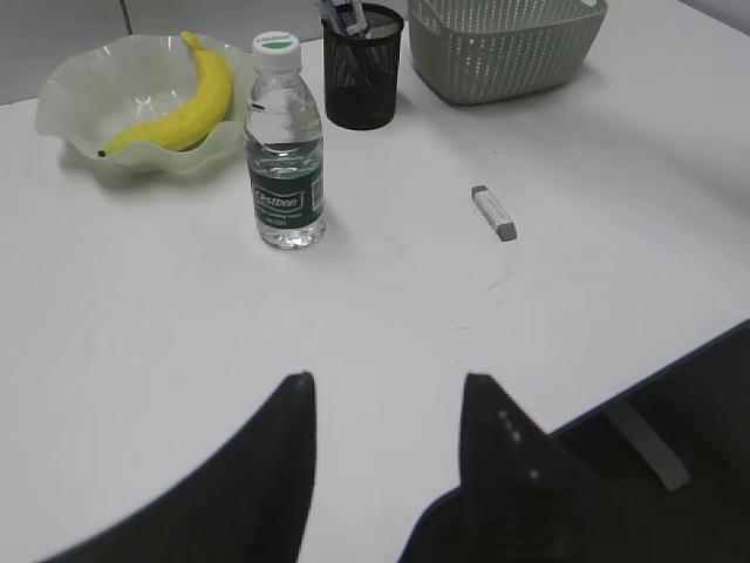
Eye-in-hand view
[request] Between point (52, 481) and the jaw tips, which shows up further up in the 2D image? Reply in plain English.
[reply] The jaw tips are further up in the 2D image.
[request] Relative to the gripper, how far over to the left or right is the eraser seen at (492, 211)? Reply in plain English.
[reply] The lateral move that lines the hand up with the eraser seen at (492, 211) is 101 mm right.
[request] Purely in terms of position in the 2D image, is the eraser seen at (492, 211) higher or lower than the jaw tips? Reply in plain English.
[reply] The eraser seen at (492, 211) is higher in the 2D image.
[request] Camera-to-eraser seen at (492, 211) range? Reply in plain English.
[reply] The estimated depth of the eraser seen at (492, 211) from the camera is 519 mm.
